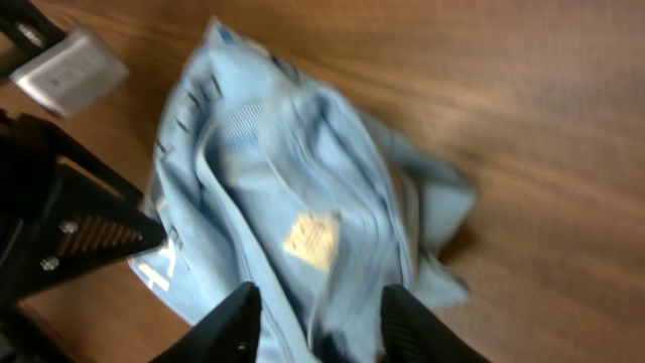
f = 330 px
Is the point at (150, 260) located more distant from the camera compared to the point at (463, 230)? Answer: yep
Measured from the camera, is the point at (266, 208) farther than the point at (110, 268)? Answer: nope
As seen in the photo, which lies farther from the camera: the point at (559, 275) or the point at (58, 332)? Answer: the point at (58, 332)
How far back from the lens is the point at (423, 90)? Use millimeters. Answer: roughly 180 millimetres
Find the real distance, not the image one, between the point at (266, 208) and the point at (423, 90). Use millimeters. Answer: roughly 108 millimetres
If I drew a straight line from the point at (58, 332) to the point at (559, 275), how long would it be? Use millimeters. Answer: roughly 484 millimetres
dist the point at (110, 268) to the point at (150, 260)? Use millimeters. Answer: roughly 120 millimetres
